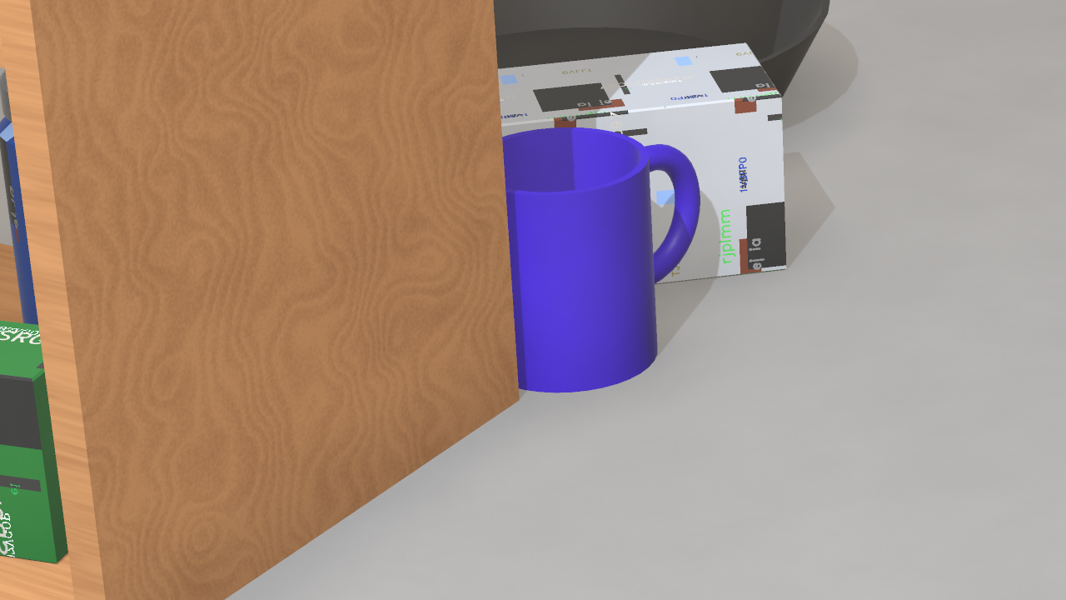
Pixel (892, 149) or pixel (386, 68), which one's closer?
Pixel (386, 68) is nearer the lens.

How far off is the mug near (589, 252) from pixel (439, 420) (inches)?
I'd say 3.3 inches.

What distance separates the mug near (589, 252) from the camera (inches)?
Looks like 45.5 inches.

How far from the camera would you say pixel (524, 560) is (inches)?
The depth is 41.8 inches.

From the viewpoint of this shot, is pixel (439, 420) under 70 inches away? Return a boolean.
true

Judge whether pixel (1003, 191) lies more than 90 inches away from the camera. Return a boolean.
false

